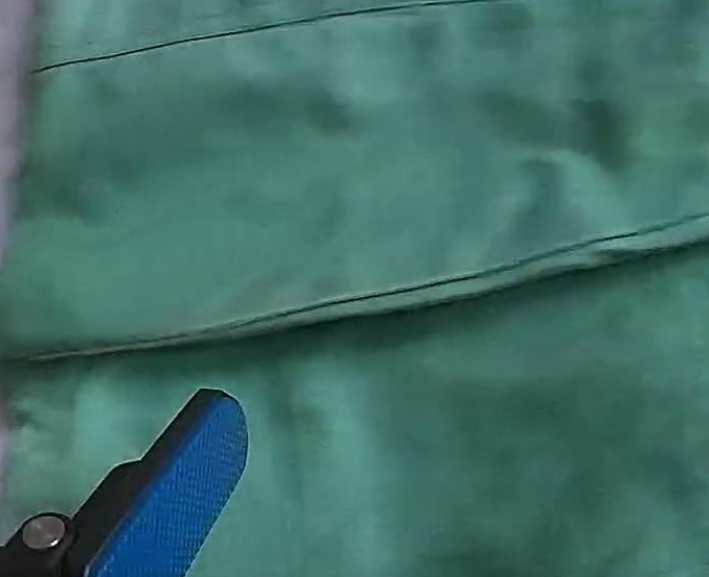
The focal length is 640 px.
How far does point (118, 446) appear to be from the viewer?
17.0 cm

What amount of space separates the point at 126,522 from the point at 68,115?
0.507ft

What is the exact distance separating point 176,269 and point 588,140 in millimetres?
114

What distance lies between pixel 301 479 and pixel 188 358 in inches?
1.74

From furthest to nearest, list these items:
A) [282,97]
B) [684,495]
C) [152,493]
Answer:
[282,97] → [684,495] → [152,493]

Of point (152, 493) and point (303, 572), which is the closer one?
point (152, 493)

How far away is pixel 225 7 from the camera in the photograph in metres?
0.183

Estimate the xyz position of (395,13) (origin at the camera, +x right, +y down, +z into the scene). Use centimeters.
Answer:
(0.9, -7.6, 16.8)

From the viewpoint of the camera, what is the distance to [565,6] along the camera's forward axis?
156 mm

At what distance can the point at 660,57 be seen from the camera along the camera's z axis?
0.146 m

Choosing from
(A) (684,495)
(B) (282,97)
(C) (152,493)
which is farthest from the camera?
(B) (282,97)

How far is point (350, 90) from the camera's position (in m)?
0.168

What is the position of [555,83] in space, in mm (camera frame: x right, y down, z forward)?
(51, -52, 154)

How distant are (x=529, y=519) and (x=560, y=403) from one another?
28mm

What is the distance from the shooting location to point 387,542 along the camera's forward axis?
146 mm

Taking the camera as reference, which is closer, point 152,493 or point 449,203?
point 152,493

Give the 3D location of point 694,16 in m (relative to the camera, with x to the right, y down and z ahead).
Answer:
(0.090, -0.073, 0.145)

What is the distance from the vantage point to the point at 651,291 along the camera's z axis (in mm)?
139

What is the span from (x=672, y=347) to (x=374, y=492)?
78 mm

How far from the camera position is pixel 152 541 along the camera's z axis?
86 mm

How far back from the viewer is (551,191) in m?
0.150

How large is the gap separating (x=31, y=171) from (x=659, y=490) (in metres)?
0.203
